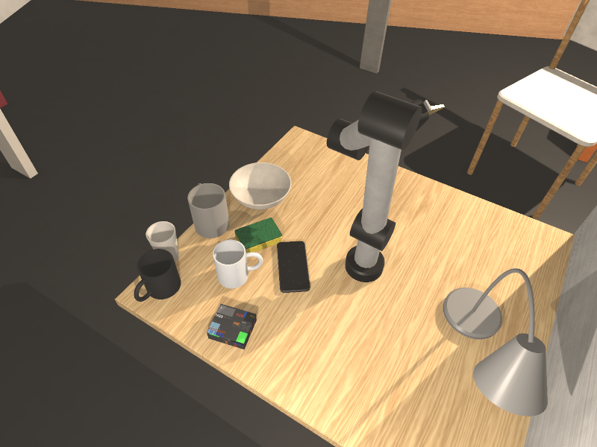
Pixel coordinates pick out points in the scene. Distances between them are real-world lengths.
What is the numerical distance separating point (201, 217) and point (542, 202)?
1622 mm

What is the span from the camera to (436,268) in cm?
104.2

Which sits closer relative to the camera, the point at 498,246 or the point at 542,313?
the point at 542,313

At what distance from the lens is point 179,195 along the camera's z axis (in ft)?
6.784

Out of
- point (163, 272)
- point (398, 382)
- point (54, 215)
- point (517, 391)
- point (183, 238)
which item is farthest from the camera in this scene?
point (54, 215)

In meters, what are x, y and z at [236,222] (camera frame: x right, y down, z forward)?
(-0.162, -0.003, 1.124)

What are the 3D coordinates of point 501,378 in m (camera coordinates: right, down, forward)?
(0.298, 0.228, 0.634)

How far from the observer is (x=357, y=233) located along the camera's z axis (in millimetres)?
915

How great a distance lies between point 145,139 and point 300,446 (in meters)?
1.729

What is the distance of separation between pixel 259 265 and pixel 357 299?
0.779ft

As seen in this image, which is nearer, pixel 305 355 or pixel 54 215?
pixel 305 355

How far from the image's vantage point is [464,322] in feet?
3.047

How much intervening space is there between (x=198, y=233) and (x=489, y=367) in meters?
0.723

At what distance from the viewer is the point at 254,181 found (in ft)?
3.962

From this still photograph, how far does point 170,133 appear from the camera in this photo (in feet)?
7.797

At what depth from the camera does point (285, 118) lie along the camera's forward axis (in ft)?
8.172

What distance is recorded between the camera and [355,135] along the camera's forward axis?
78.9 cm
